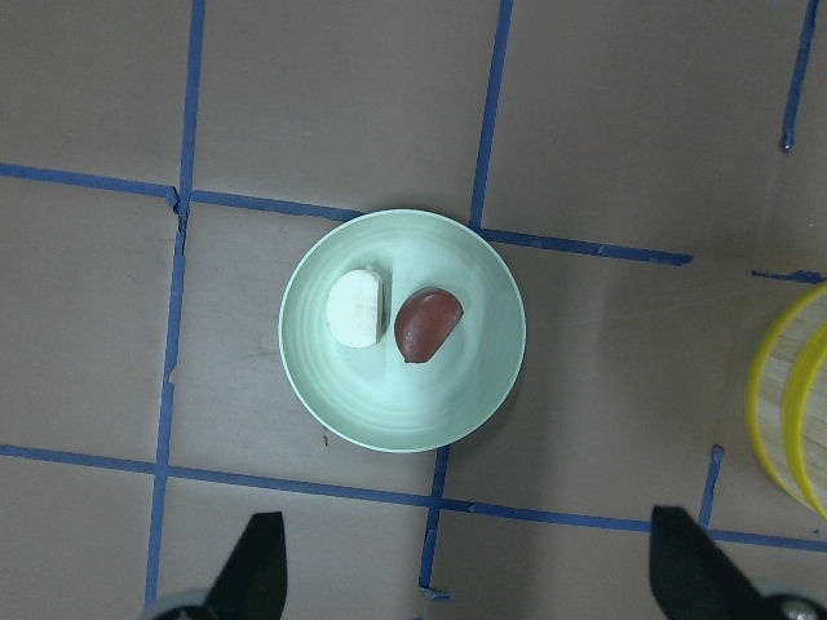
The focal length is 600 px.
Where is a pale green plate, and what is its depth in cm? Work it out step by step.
Location: (385, 403)
Edge pixels: (279, 331), (525, 331)
Size in pixels = 525 − 279 = 246 px
True size ≈ 19.9 cm
Depth = focal length × true size ÷ size in pixels = 600 × 19.9 ÷ 246 = 48.5 cm
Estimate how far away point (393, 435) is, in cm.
50.8
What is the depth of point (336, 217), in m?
0.50
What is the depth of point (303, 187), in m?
0.50
